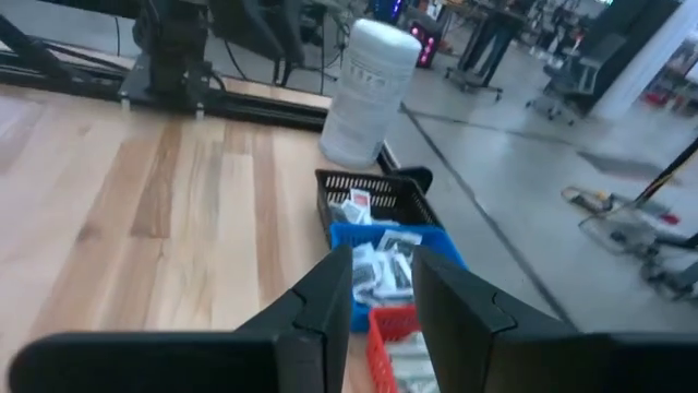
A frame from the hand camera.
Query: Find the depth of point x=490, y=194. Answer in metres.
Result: 2.56 m
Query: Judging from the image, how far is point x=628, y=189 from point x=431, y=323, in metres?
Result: 4.31 m
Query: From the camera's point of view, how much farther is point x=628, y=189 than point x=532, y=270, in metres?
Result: 1.43 m
